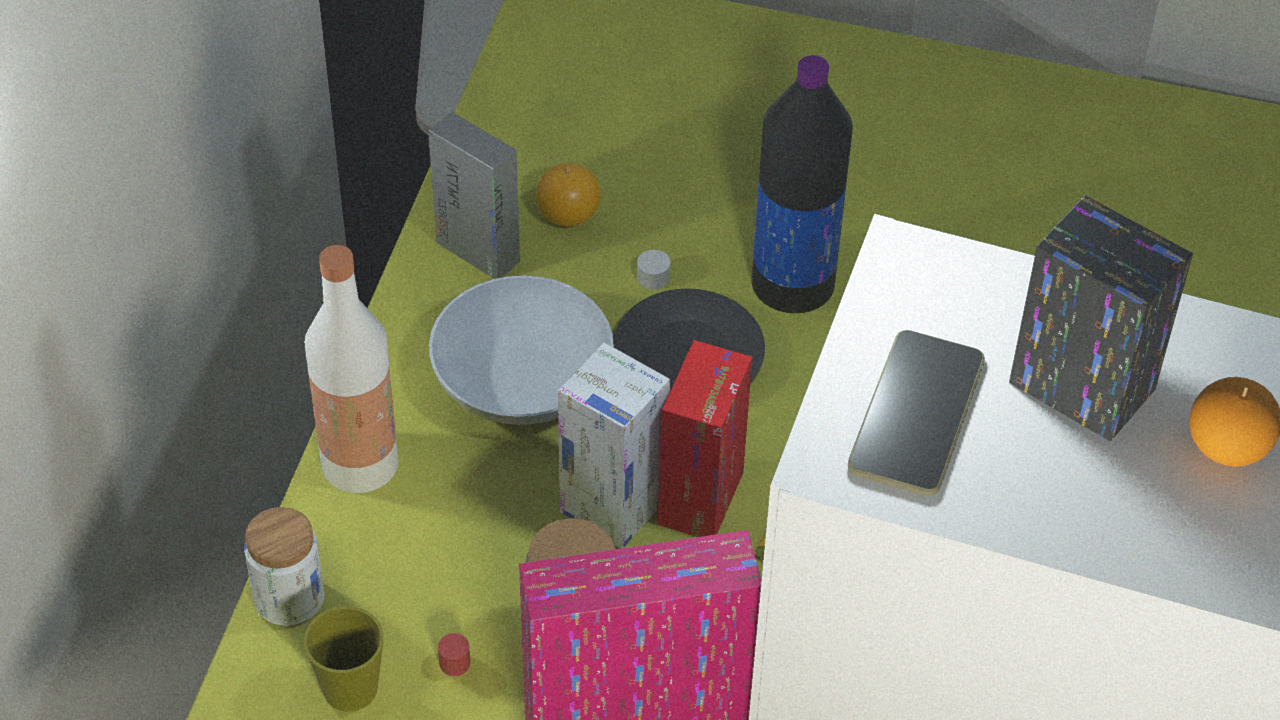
Is the camera more than 1 metre away from the cup near (345, 656)? (Y/N)
Answer:
Y
Quick one: the box near (475, 195) nearer the lens than the spot at pixel (846, 460)? (Y/N)
Answer:
N
Give the depth of the phone near (916, 412) relative to the camera. Measure in metres. No need to be exact.
Answer:
1.9 metres
How far away does the cylinder near (653, 269) sit from the point where this was shot? Measure in metres. No need to be exact.
Answer:
2.6 metres
If you measured from the camera, how much farther would the spot at pixel (1086, 101) be than the spot at pixel (370, 657)? Measure in metres. No need to be exact.
Answer:
0.5 metres
